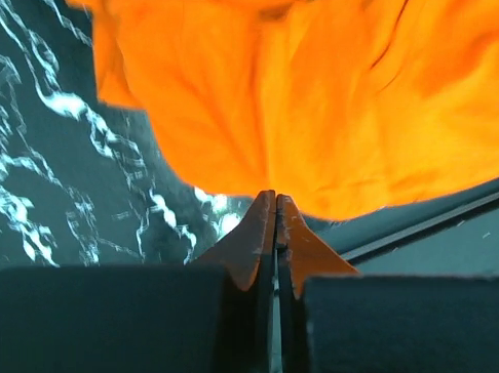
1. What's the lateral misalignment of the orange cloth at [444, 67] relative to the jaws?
right 0.107 metres
